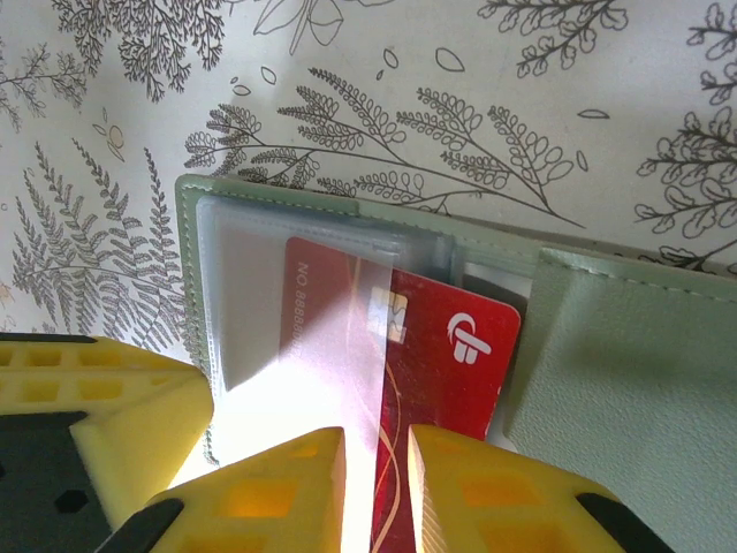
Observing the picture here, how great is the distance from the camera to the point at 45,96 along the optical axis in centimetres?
16.6

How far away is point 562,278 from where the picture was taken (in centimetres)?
8.3

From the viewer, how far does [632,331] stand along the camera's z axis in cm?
7.9

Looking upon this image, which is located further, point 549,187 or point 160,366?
point 160,366

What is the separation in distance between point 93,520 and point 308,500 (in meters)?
0.070

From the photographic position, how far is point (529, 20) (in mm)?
79

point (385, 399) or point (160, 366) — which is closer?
point (385, 399)

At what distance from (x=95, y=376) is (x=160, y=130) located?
0.075 m

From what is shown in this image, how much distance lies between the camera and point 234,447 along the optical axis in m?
0.152

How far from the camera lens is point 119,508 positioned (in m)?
0.103

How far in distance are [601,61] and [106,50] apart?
144 mm

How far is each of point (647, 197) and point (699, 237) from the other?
11 mm

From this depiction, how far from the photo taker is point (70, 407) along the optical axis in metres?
0.099

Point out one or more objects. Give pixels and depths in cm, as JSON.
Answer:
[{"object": "red credit card", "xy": [456, 347], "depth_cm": 9.0}]

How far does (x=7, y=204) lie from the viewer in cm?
20.7

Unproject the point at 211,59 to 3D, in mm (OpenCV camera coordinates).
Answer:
(-43, -58, 120)

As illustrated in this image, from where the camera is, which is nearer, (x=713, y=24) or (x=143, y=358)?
(x=713, y=24)

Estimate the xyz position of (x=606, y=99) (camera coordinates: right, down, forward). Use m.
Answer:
(0.040, -0.030, 0.077)
